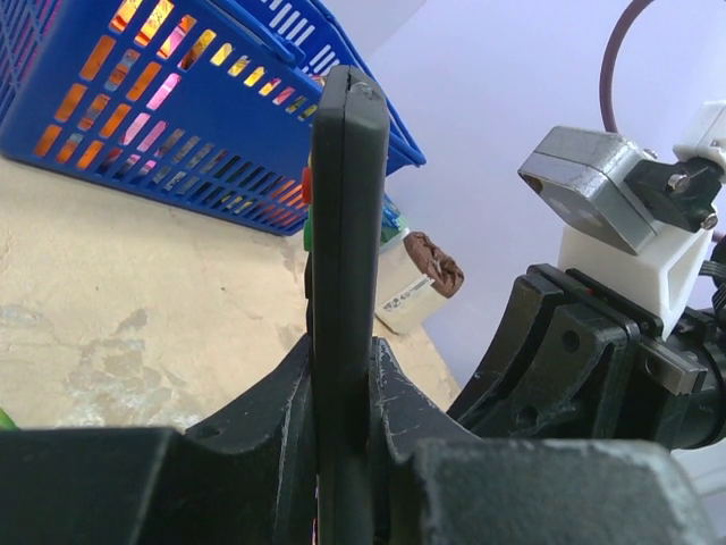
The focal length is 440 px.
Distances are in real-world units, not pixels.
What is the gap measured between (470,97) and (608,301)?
0.720 meters

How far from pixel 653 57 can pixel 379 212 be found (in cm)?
80.0

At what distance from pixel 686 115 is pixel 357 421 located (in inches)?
30.66

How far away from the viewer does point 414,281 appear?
63.7cm

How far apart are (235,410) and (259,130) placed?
0.353m

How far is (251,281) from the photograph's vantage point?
1.594 feet

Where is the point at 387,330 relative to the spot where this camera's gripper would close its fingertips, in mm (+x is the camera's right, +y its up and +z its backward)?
(35, -60, -533)

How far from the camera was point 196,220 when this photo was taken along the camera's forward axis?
0.468m

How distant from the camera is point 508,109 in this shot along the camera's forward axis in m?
0.771

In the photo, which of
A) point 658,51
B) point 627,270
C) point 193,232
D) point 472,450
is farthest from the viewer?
point 658,51

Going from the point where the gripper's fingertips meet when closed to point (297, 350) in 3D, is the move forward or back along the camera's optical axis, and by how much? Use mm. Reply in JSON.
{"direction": "back", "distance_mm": 22}

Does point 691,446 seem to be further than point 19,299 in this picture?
No

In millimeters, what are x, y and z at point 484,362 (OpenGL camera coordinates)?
(50, -38, -193)

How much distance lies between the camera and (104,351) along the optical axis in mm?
307

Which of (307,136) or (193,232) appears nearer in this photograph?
(307,136)

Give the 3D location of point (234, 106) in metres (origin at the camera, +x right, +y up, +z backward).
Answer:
(-0.111, 0.139, -0.360)

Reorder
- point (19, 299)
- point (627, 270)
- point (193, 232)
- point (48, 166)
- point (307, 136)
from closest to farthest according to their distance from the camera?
point (627, 270)
point (19, 299)
point (48, 166)
point (307, 136)
point (193, 232)

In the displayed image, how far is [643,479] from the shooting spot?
0.031 m

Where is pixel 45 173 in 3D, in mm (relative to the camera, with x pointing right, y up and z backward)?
(-261, 83, -351)

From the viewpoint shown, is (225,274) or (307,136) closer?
(307,136)

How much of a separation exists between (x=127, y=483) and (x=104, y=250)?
1.233ft

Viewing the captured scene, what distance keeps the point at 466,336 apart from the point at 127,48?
681 millimetres

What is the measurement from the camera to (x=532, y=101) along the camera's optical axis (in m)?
0.753

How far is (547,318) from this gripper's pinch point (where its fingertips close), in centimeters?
8.3

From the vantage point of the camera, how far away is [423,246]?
66.6 cm

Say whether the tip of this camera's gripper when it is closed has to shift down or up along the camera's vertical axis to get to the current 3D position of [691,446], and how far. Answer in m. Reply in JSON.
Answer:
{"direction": "down", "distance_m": 0.046}

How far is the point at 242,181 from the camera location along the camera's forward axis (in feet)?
1.490
